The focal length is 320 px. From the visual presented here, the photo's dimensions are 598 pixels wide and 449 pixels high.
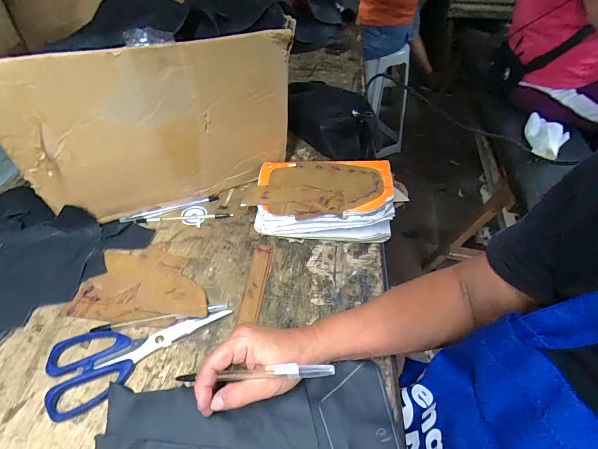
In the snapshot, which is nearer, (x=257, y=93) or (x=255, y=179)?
(x=257, y=93)

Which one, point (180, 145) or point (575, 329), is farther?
point (180, 145)

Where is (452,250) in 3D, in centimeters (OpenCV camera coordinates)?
(55.6, 9.3, 116.2)

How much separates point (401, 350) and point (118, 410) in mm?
289

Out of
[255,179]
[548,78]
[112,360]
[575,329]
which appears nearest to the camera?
[575,329]

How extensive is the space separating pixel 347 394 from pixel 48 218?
0.467 metres

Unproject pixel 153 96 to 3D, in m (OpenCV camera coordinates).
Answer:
(-0.166, -0.146, 0.367)

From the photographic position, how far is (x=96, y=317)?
0.379m

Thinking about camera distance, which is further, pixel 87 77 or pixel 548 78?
pixel 548 78

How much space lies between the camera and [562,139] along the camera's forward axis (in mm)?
1050

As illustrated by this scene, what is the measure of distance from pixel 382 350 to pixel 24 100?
17.36 inches

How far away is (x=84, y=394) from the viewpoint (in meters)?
0.325

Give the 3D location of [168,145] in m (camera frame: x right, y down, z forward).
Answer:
(-0.171, -0.104, 0.421)

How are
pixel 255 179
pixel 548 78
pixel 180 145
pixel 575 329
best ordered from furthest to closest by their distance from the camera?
pixel 548 78 > pixel 255 179 > pixel 180 145 > pixel 575 329

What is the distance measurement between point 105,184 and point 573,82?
1.339 meters

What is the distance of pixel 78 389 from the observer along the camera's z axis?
327 mm

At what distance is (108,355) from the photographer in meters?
0.342

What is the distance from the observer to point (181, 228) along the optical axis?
18.85 inches

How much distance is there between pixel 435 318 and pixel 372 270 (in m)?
0.116

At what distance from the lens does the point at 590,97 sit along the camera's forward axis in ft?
3.404

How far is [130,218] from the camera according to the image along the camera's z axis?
1.577 ft

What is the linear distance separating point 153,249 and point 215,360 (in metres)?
0.229

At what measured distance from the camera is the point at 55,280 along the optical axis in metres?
0.409
